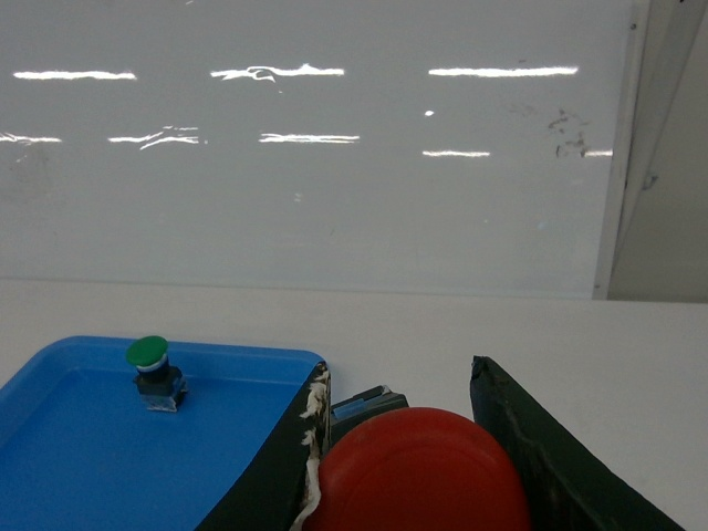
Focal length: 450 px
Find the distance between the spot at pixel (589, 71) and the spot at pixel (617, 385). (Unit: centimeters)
They're about 37.2 centimeters apart.

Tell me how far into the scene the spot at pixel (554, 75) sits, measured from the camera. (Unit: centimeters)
I'd say 54.4 centimeters.

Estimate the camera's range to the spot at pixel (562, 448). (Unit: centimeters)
Roughly 7.0 centimeters from the viewpoint.

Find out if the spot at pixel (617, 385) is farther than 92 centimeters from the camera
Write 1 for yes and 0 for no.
0

